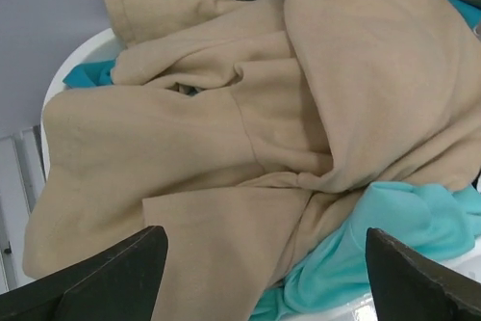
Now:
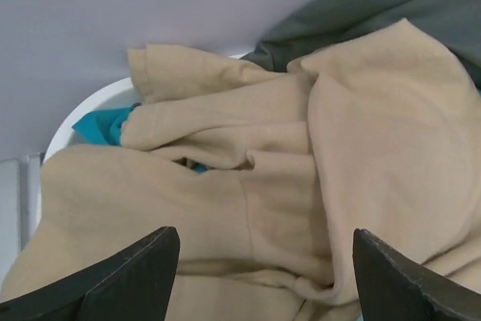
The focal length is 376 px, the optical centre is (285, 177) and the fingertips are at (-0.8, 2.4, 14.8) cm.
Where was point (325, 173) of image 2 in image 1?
[310, 68]
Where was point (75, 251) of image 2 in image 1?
[88, 190]
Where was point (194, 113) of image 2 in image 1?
[178, 42]
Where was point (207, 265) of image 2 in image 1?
[213, 178]
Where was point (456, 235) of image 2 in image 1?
[439, 120]
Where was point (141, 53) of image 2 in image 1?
out of view
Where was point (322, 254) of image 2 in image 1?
[319, 148]
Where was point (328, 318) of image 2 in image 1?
[333, 208]
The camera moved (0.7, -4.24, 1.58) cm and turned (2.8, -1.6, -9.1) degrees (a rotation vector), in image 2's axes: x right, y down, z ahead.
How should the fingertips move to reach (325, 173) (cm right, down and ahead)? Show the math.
Same point in image 1: (310, 68)
Lens distortion: small
With the camera's turn undone = (310, 68) rotated by (-2.8, 1.6, 9.1) degrees = (335, 93)
Parallax in y = 93 - 173 = -80 px
Pixels from centre = 93 - 177 = -84 px
Depth = (focal length × move down - pixels from centre × move ahead) / parallax = (376 × (-4.24) - (-84) × 1.58) / (-80) = (-1594.24 - (-132.72)) / (-80) = -1461.52 / (-80) = 18.3 cm
Right of the camera = (x - centre x) × depth / focal length = (325 - 285) × 18.3 / 376 = 1.9 cm
Down from the camera = (y - centre y) × depth / focal length = (173 - 177) × 18.3 / 376 = -0.2 cm
Offset = (right, down, depth) - fingertips = (1.9, -0.2, 18.3) - (-0.8, 2.4, 14.8) = (2.7, -2.6, 3.5) cm
Would the fingertips close on that exact spot? no
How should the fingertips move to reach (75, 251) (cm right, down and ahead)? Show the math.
Same point in image 1: (88, 190)
Lens distortion: small
With the camera's turn undone = (88, 190) rotated by (-2.8, 1.6, 9.1) degrees = (100, 178)
Parallax in y = 178 - 251 = -73 px
Pixels from centre = 178 - 177 = 1 px
Depth = (focal length × move down - pixels from centre × move ahead) / parallax = (376 × (-4.24) - 1 × 1.58) / (-73) = (-1594.24 - 1.58) / (-73) = -1595.82 / (-73) = 21.9 cm
Right of the camera = (x - centre x) × depth / focal length = (75 - 285) × 21.9 / 376 = -12.2 cm
Down from the camera = (y - centre y) × depth / focal length = (251 - 177) × 21.9 / 376 = 4.3 cm
Offset = (right, down, depth) - fingertips = (-12.2, 4.3, 21.9) - (-0.8, 2.4, 14.8) = (-11.4, 1.9, 7.1) cm
Would the fingertips close on that exact spot? no
